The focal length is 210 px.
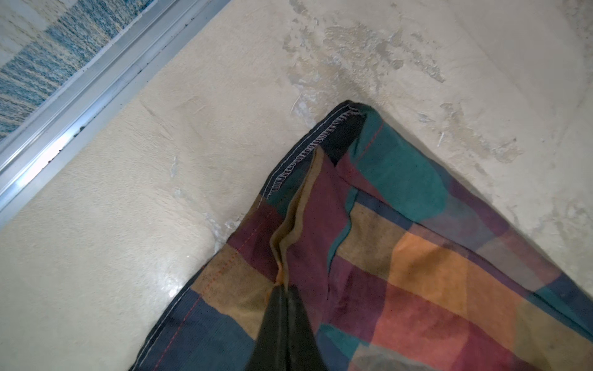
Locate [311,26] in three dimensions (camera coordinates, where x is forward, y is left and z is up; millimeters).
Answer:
(160, -21, 111)

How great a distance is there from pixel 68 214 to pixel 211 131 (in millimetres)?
107

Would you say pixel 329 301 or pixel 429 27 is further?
pixel 429 27

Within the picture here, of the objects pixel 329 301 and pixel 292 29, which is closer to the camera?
pixel 329 301

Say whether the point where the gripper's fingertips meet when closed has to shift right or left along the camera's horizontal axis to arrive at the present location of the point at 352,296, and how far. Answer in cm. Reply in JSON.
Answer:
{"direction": "right", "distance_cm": 4.6}

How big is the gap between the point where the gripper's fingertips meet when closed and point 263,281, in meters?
0.043

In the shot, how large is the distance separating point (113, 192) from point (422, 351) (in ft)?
0.759

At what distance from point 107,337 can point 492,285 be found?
10.62 inches

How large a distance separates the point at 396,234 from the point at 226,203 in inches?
4.81

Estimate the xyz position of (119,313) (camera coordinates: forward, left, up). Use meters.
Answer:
(0.136, 0.109, -0.083)

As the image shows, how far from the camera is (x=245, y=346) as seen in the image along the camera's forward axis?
13.4 centimetres

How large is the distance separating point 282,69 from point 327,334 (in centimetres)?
17.6

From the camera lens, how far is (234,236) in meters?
0.134

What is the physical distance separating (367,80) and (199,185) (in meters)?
0.146

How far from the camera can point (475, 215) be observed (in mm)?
147

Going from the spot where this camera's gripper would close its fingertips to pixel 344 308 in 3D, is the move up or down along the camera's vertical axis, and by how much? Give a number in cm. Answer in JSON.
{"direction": "down", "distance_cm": 2.9}

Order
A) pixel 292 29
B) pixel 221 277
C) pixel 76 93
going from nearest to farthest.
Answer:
pixel 221 277
pixel 292 29
pixel 76 93

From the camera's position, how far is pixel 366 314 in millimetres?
136

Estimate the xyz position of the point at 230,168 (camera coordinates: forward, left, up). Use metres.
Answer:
(0.148, 0.039, 0.008)

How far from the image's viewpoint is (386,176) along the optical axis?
0.144m

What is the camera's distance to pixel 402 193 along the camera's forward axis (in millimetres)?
145

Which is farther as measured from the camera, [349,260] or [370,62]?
[370,62]

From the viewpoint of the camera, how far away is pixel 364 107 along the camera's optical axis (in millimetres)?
150

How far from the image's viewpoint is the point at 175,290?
0.140 m

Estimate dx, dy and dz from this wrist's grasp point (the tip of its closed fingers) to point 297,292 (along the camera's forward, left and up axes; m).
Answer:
(-0.005, -0.006, 0.006)

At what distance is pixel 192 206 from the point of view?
0.474 feet

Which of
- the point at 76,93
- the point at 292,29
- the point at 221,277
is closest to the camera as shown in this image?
the point at 221,277
